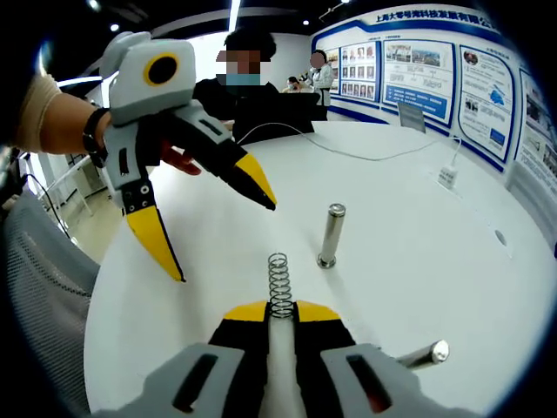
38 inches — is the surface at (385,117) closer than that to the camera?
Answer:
No.
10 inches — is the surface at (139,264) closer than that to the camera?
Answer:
Yes.
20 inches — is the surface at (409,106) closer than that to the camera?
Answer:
No.
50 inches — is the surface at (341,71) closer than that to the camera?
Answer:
No.
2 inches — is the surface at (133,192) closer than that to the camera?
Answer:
No.
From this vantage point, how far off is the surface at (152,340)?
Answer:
9.1 centimetres from the camera.
